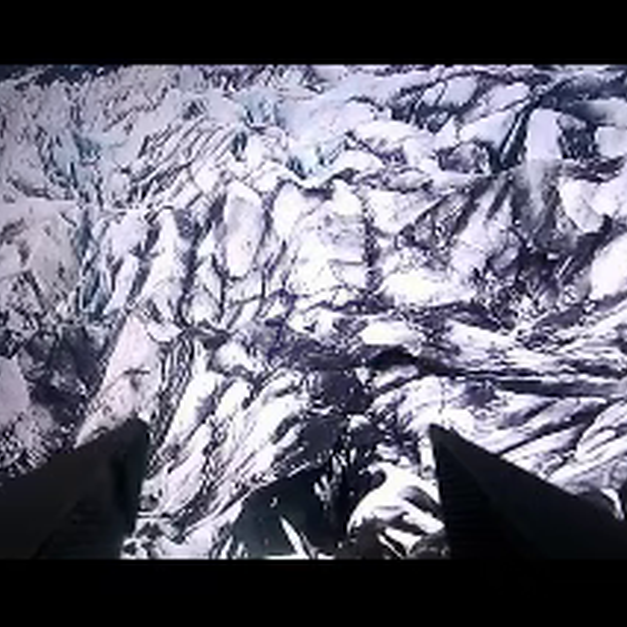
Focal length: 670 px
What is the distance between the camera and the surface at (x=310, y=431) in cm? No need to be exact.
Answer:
39
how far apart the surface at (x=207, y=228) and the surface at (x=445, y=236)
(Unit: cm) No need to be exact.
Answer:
15
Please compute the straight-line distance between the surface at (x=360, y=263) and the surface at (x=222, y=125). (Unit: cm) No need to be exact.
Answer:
13
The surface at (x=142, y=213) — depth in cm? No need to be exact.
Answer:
44
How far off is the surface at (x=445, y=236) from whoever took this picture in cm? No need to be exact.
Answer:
40
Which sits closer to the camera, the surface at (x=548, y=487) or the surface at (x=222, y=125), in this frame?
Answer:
surface at (x=548, y=487)
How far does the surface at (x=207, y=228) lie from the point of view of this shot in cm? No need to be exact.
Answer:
43
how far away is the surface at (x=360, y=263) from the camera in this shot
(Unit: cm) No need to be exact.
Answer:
41
